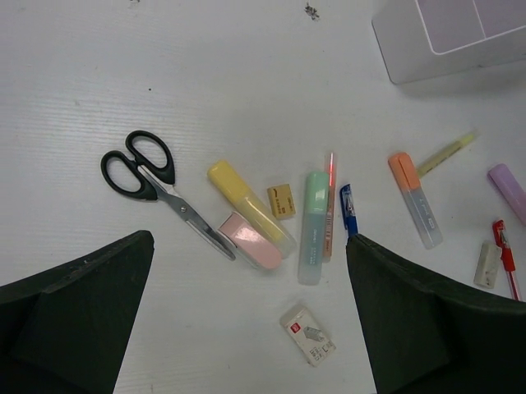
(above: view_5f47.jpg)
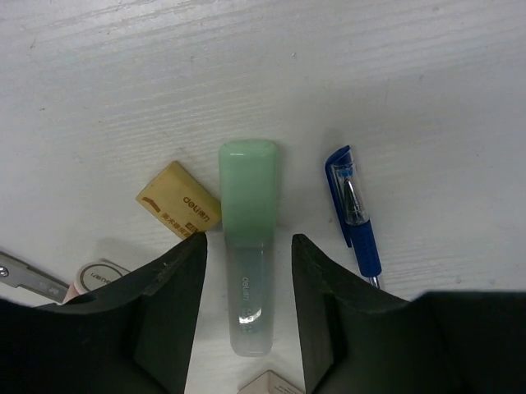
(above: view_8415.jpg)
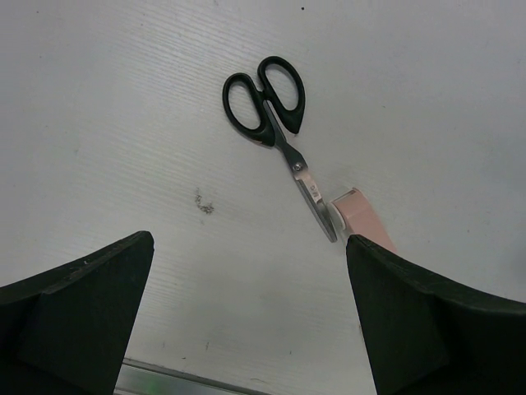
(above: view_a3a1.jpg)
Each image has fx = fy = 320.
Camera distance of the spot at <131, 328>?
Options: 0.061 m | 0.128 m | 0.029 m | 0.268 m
0.128 m
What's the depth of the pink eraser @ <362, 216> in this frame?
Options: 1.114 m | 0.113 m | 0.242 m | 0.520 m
0.242 m
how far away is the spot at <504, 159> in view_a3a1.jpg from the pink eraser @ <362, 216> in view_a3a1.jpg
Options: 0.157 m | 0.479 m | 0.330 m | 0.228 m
0.157 m
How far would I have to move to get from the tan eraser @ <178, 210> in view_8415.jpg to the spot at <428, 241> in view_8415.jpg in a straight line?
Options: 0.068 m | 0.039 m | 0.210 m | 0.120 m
0.120 m
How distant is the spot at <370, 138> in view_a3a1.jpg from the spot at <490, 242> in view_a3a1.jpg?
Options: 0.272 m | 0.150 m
0.150 m
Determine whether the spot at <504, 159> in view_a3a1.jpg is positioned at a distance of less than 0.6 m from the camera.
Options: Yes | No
Yes
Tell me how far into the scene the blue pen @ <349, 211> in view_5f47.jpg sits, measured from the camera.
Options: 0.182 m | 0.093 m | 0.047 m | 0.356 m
0.356 m
